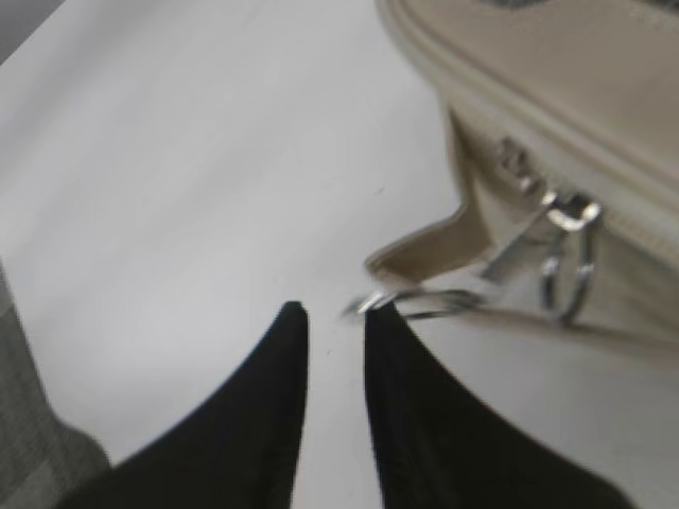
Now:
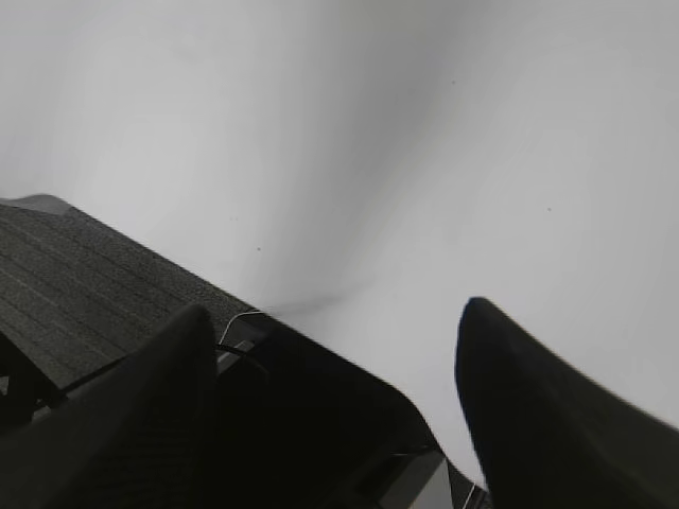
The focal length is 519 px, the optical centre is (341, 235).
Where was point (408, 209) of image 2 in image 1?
out of view
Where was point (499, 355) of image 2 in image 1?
on the gripper
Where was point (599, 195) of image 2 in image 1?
out of view
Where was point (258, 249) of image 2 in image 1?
out of view
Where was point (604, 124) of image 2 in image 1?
out of view
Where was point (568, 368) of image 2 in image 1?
on the gripper
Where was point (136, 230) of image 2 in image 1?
out of view
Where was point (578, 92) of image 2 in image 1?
out of view
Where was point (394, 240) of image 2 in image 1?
out of view
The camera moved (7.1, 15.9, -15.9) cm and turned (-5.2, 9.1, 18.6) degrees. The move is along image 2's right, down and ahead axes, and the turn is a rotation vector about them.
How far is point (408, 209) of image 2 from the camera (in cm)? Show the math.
Same point in image 1: out of view, so can't triangulate
Estimated depth: about 27.7 cm
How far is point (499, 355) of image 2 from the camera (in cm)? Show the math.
Same point in image 1: it moves with the camera, so can't triangulate
Estimated depth: about 9.4 cm
